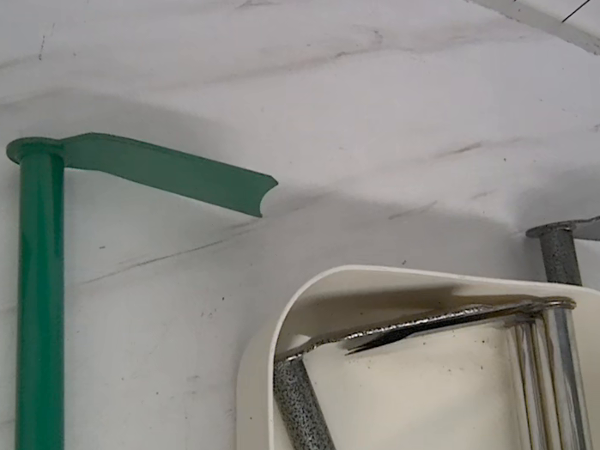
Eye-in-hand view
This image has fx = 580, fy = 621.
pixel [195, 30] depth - 15.1 inches.
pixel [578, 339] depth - 14.8 inches.
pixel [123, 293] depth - 12.4 inches.
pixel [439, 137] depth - 17.7 inches.
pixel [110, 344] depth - 11.9 inches.
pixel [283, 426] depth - 12.9 inches.
